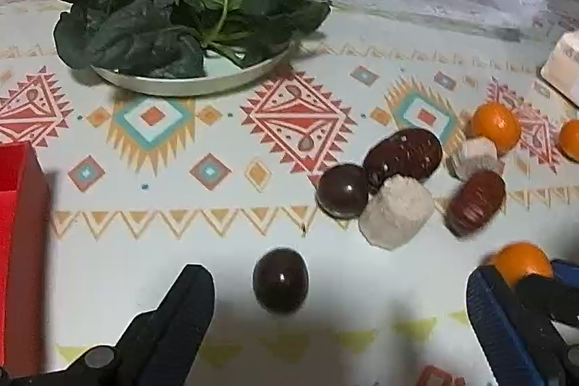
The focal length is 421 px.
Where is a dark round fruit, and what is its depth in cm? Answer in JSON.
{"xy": [279, 279], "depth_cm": 16.4}
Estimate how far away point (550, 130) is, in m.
0.33
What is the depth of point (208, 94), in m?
0.26
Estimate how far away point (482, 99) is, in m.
0.33
